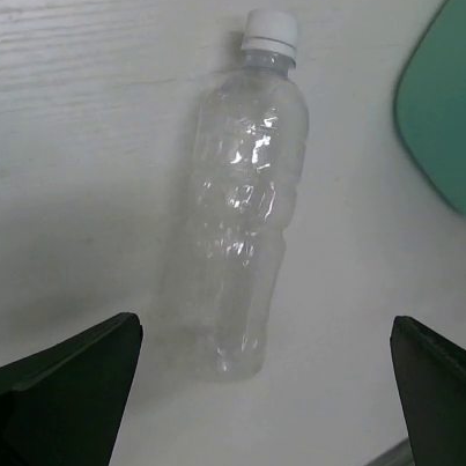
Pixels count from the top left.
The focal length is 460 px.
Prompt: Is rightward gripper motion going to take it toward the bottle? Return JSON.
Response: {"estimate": false}

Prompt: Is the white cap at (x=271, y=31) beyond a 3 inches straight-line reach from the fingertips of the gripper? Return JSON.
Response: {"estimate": true}

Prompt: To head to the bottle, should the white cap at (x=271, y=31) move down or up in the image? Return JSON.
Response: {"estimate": "down"}

